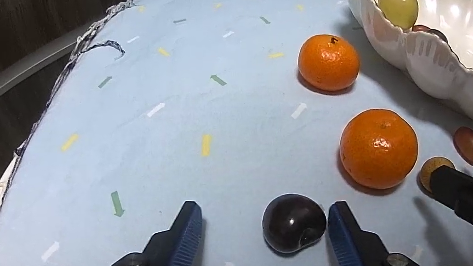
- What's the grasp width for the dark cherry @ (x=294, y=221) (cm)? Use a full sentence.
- The true width of the dark cherry @ (x=294, y=221) is 2.8 centimetres.
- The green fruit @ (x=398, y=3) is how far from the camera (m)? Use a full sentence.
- The camera is separated from the green fruit @ (x=398, y=3) by 0.240 metres.
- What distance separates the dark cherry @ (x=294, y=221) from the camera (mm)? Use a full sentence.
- From the viewpoint of this photo, the dark cherry @ (x=294, y=221) is 113 millimetres away.
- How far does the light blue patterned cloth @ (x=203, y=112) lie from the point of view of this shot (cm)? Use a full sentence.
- The distance between the lens and the light blue patterned cloth @ (x=203, y=112) is 18.2 centimetres.
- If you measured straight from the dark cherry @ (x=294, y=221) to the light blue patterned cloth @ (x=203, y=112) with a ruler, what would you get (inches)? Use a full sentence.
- The straight-line distance between the dark cherry @ (x=294, y=221) and the light blue patterned cloth @ (x=203, y=112) is 4.0 inches.
